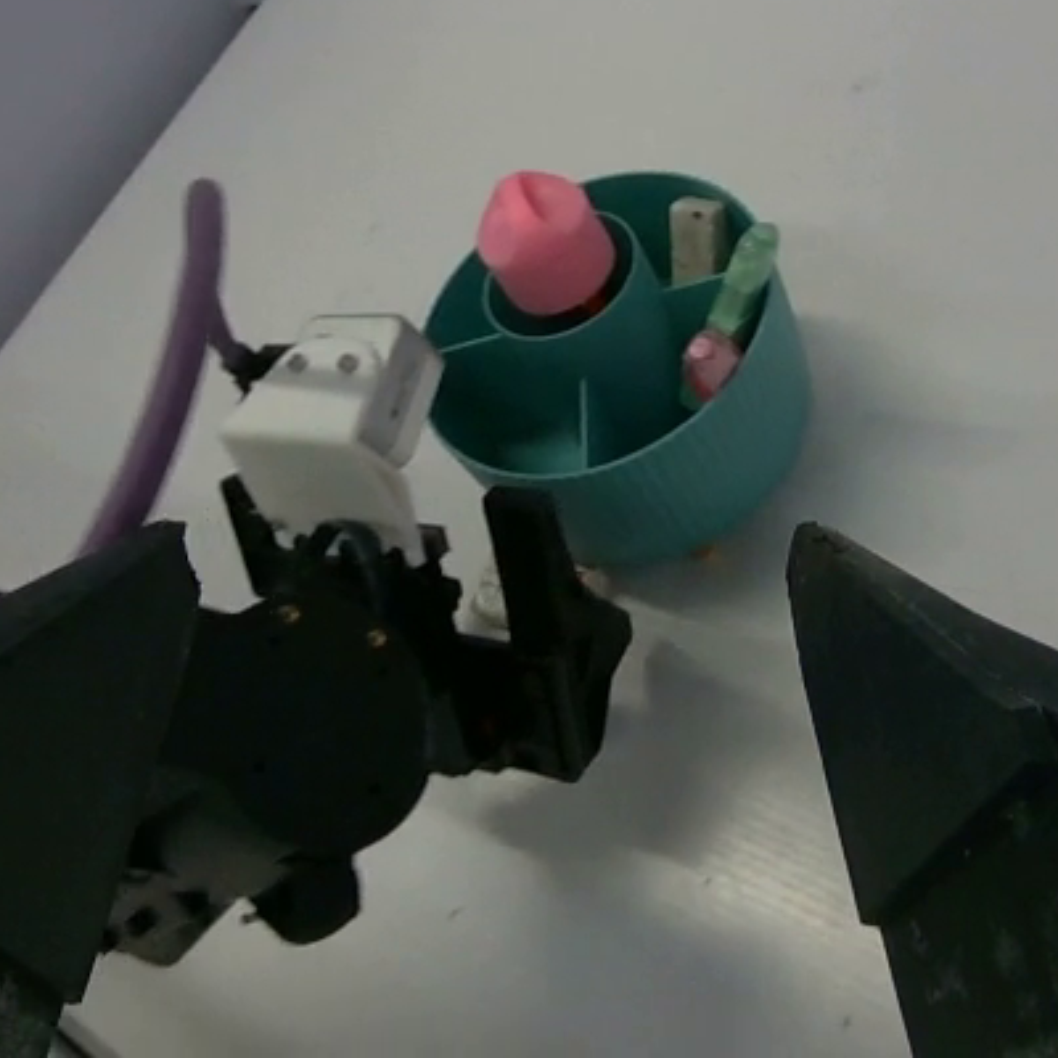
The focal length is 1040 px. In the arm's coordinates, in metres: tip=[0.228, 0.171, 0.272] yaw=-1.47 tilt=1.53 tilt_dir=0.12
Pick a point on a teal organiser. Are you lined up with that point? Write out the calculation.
Teal organiser: pixel (572, 411)
Where the gripper would land if it went straight down: (863, 912)
Error right in the picture ~ -0.064 m
Error up in the picture ~ 0.171 m
Picture right, in the arm's axes = (cos(yaw), sin(yaw)) = (cos(-1.47), sin(-1.47)) = (0.101, -0.995)
Picture up, in the arm's axes = (-sin(yaw), cos(yaw)) = (0.995, 0.101)
Move = error right * picture right + error up * picture up = -0.064 * (0.101, -0.995) + 0.171 * (0.995, 0.101) = (0.164, 0.081) m
Target = tip + move = (0.228, 0.171) + (0.164, 0.081) = (0.392, 0.252) m
Length of the move = sqrt(0.164**2 + 0.081**2) = 0.183 m
Lined up (within 0.02 m)? 0.183 >= 0.02, so no
